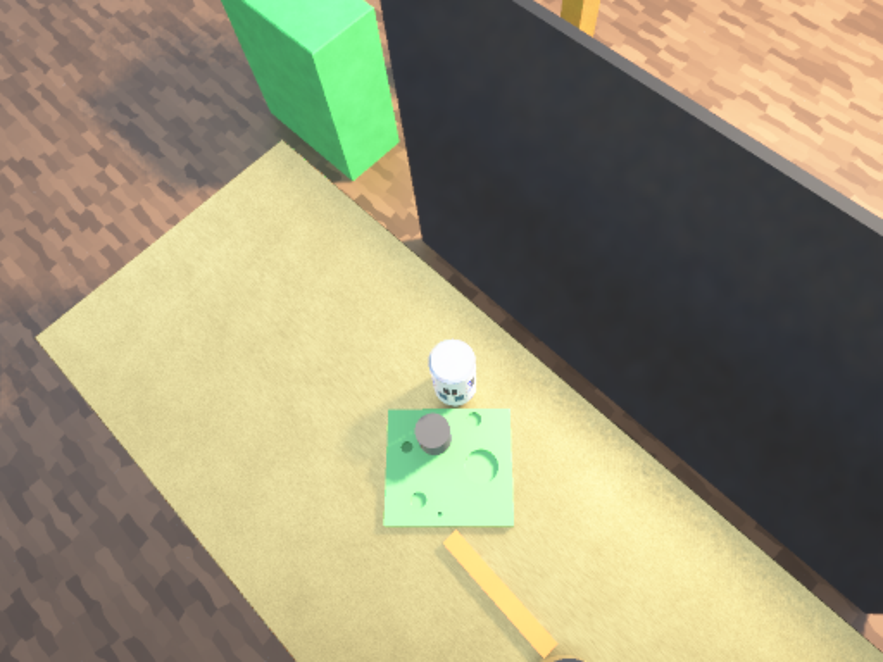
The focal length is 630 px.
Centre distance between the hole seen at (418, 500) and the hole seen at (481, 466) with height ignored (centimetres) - 10.4 cm
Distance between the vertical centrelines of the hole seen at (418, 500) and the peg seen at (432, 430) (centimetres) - 9.3 cm
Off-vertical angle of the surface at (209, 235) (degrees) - 90°
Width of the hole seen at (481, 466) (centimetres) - 5.0 cm
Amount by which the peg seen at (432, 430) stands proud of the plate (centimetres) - 5.3 cm
